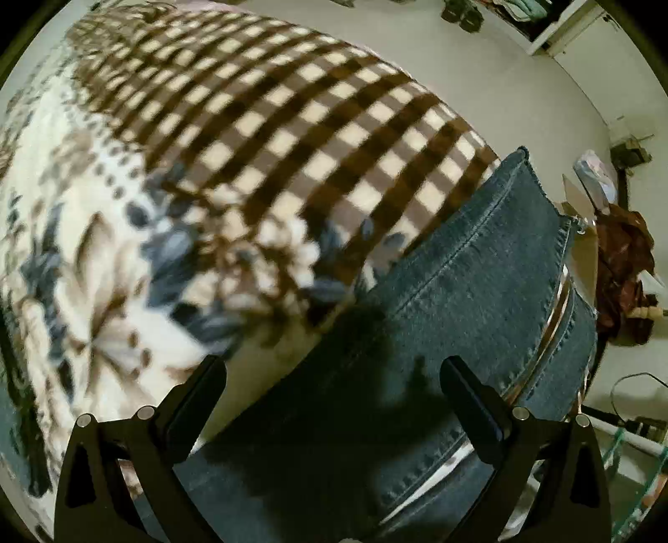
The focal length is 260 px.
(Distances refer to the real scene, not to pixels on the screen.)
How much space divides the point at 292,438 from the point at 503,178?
25.3 cm

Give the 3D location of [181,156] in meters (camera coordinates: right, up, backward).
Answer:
(-0.106, 0.091, -0.141)

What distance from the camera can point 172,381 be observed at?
13.6 cm

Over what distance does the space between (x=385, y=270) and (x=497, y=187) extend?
0.122 meters

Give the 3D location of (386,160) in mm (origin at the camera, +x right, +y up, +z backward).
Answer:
(38, 87, -159)

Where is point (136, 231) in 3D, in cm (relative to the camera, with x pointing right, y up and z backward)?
(-13.5, 3.8, -13.6)

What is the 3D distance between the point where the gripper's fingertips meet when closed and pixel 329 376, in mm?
24

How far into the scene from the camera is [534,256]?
16.7 centimetres

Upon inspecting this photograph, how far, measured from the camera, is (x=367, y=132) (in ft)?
0.517

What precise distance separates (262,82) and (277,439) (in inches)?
10.16

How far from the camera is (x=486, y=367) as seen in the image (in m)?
0.157

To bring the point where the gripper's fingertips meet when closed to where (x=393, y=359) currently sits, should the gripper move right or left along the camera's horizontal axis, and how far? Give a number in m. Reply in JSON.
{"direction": "right", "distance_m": 0.036}

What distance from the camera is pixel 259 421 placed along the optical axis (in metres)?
0.140

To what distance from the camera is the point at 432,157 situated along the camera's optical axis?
16.6 cm

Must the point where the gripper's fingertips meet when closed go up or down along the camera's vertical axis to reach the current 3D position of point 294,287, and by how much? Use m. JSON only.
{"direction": "up", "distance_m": 0.036}

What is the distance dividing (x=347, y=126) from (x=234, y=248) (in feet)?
0.375

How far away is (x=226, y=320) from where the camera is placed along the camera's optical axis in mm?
143

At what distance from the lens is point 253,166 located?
0.485ft

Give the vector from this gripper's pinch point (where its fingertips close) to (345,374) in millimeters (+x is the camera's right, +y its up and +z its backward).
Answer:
(7, -17, -17)

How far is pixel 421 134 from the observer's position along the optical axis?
16.4cm

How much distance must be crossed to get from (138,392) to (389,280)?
19.2cm

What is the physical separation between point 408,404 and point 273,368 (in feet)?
0.296
